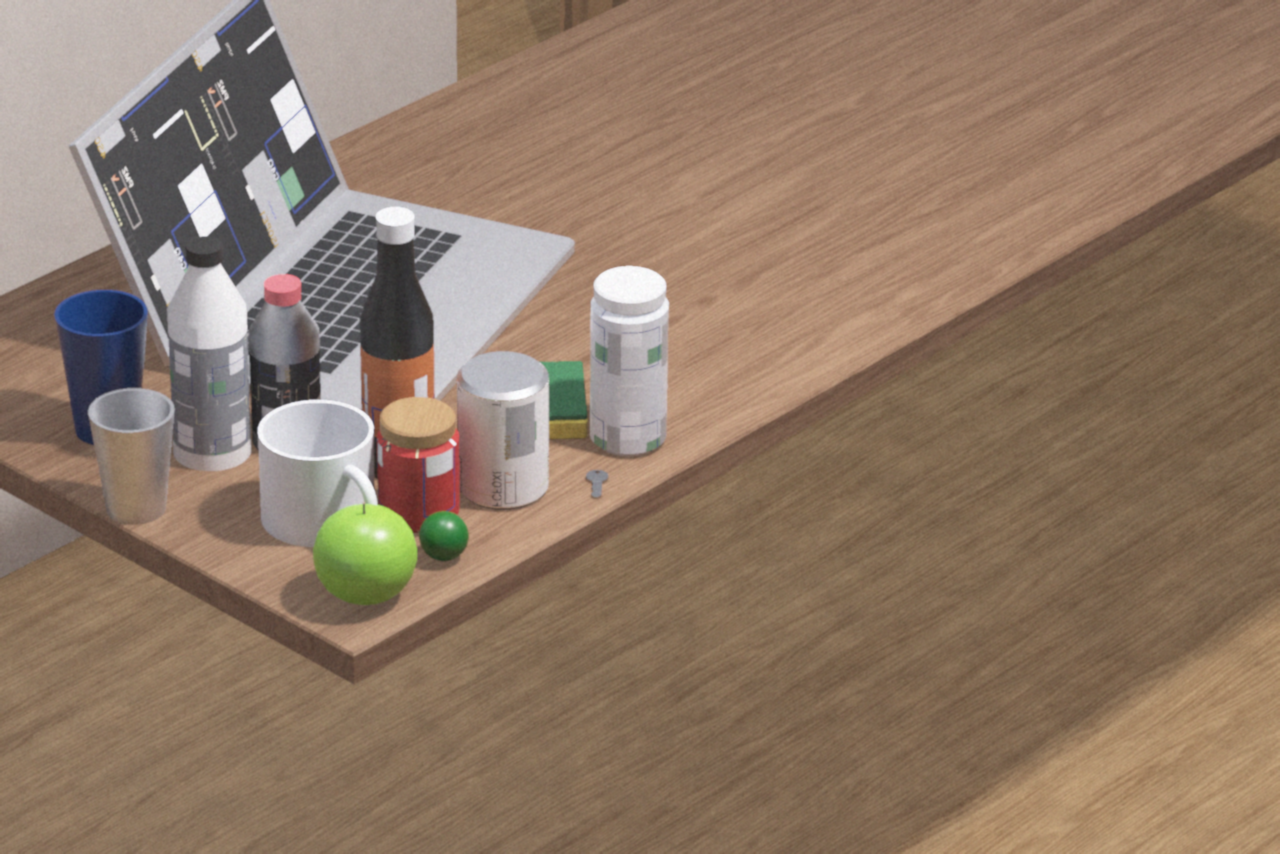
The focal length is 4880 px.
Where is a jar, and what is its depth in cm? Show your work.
Pixel: (629, 361)
Opposite edges: (627, 455), (630, 267)
Span in pixels = sqrt((630 - 627)**2 + (455 - 267)**2) = 188 px
Physical span ~ 15.7 cm
Distance from the camera = focal length * physical span / span in pixels = 4880 * 15.7 / 188 = 407.5 cm
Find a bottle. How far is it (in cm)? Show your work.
Pixel: (282, 351)
Opposite edges: (249, 362), (319, 360)
Span in pixels = sqrt((319 - 249)**2 + (362 - 360)**2) = 70 px
Physical span ~ 5.7 cm
Distance from the camera = focal length * physical span / span in pixels = 4880 * 5.7 / 70 = 397.4 cm
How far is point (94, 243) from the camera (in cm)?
526.3
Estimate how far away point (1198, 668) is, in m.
5.229
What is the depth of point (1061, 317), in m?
5.873
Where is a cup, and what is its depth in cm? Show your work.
Pixel: (100, 348)
Opposite edges: (65, 372), (143, 358)
Span in pixels = sqrt((143 - 65)**2 + (372 - 358)**2) = 79 px
Physical span ~ 6.5 cm
Distance from the camera = focal length * physical span / span in pixels = 4880 * 6.5 / 79 = 401.5 cm
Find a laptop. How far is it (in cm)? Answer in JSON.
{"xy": [284, 205], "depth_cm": 429.8}
